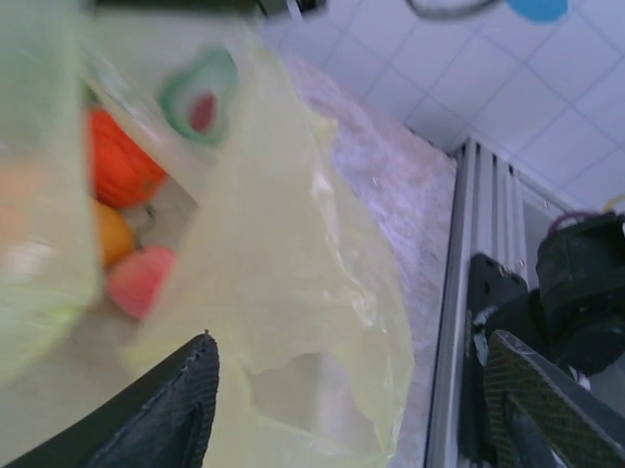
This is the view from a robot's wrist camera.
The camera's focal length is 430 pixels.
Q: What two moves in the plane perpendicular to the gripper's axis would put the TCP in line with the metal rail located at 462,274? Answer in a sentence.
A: The gripper should go 11 cm to the right and 17 cm down.
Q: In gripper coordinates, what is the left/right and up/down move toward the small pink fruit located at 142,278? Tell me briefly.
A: Move 11 cm to the left and 7 cm down.
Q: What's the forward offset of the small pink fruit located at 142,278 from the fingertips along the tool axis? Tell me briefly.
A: Still 12 cm.
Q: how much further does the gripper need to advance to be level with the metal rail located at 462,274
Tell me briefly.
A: Roughly 27 cm.
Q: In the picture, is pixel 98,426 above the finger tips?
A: No.
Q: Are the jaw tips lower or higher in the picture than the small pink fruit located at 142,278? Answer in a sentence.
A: In the picture, the jaw tips appear lower than the small pink fruit located at 142,278.
